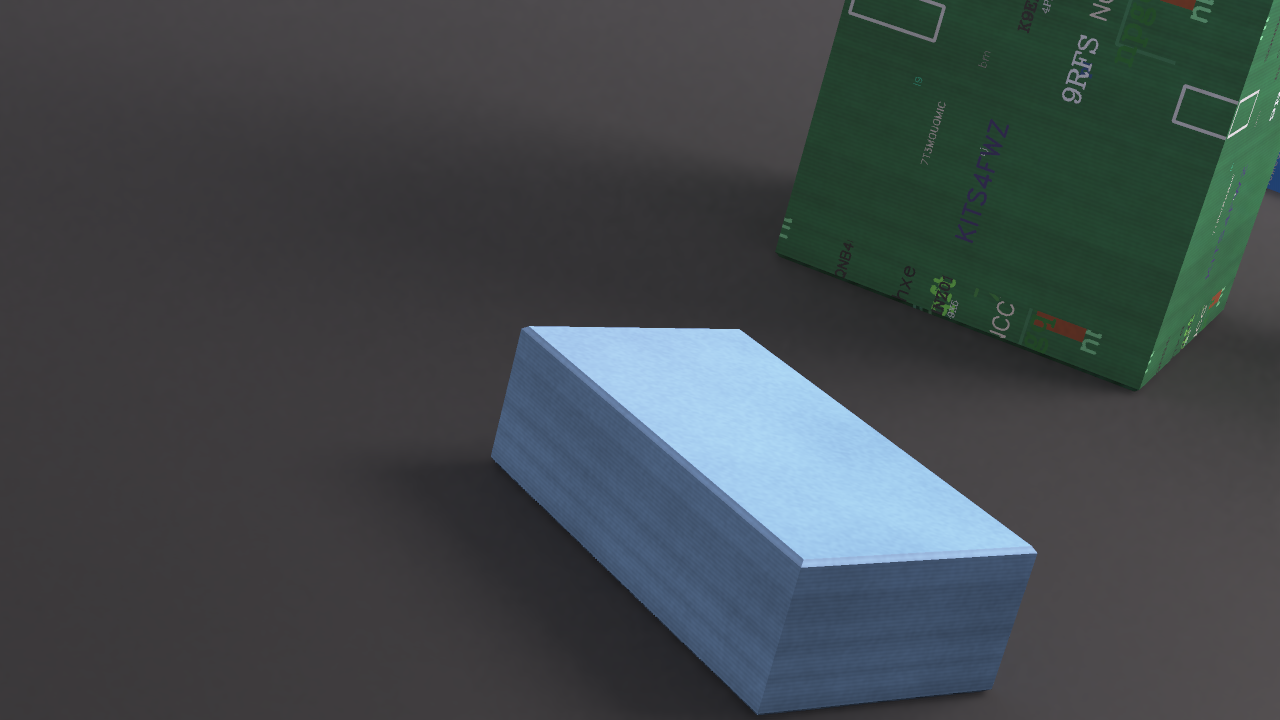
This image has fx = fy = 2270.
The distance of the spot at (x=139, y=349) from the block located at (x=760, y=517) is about 9.4 centimetres.
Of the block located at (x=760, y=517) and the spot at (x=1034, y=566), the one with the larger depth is the spot at (x=1034, y=566).
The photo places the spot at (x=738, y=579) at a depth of 24.3 centimetres.
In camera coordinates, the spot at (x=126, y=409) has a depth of 27.4 centimetres.
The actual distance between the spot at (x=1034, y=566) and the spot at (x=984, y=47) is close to 11.0 centimetres.
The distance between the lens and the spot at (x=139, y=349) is 29.2 centimetres.
